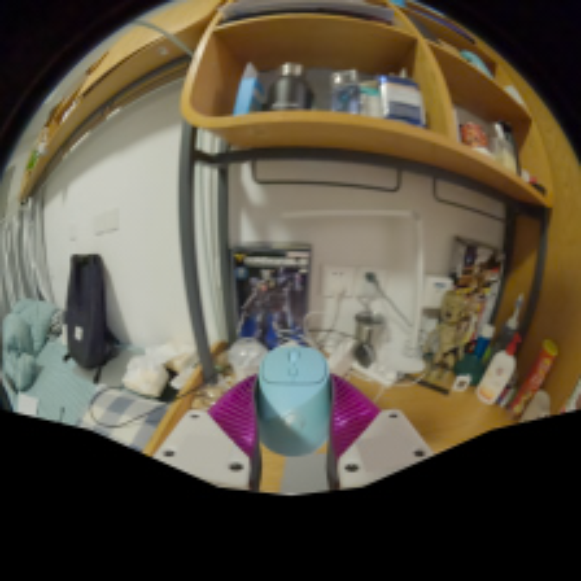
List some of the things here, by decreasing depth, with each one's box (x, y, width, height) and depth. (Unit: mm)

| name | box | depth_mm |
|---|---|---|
| white desk lamp | [283, 210, 142, 164] | 568 |
| gold robot figurine | [423, 290, 52, 91] | 494 |

